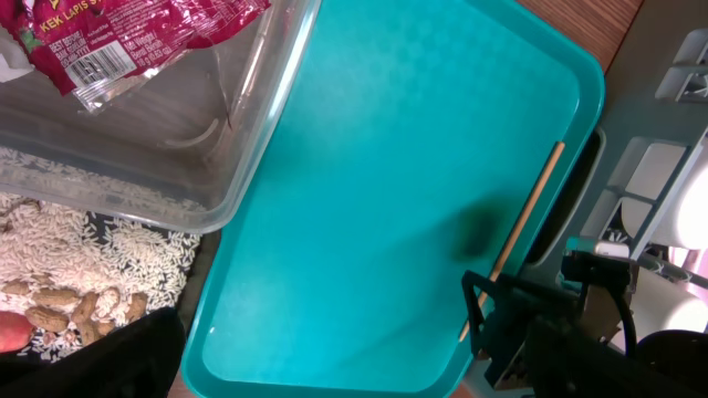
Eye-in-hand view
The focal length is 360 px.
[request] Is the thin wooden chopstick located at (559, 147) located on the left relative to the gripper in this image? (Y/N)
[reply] N
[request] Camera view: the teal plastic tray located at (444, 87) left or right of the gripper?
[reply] right
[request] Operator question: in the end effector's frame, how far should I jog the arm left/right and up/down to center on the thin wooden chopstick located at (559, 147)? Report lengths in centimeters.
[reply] 20.7 cm to the right, then 3.9 cm down
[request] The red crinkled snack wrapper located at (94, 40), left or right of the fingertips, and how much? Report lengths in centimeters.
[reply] 14.4 cm to the left
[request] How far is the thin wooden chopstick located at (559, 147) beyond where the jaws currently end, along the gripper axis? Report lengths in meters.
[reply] around 0.279 m
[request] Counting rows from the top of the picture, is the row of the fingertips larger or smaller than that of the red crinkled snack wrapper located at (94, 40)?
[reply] larger
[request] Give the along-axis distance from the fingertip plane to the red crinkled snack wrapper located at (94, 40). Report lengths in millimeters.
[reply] around 145 mm
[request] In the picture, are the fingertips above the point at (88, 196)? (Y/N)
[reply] N
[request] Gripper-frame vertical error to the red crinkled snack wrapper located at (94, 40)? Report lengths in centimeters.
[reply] 6.5 cm up
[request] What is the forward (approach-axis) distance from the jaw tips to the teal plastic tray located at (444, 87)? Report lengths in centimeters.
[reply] around 24.9 cm
